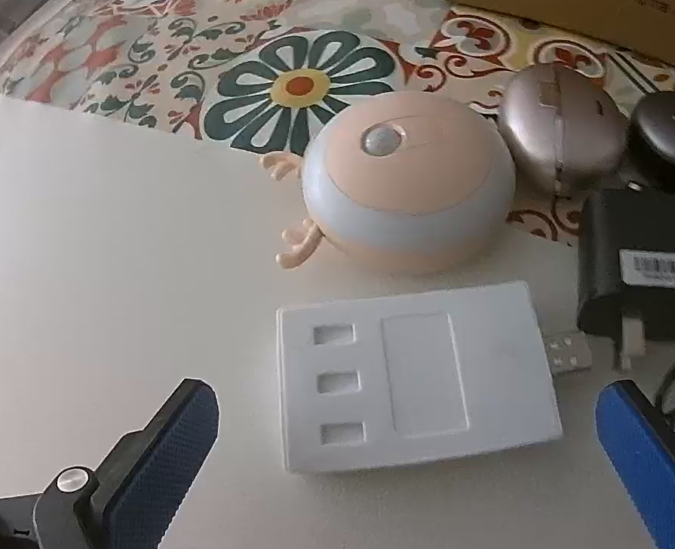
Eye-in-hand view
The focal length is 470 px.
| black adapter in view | Yes. |
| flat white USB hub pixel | (415, 381) |
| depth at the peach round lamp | 13.1cm. |
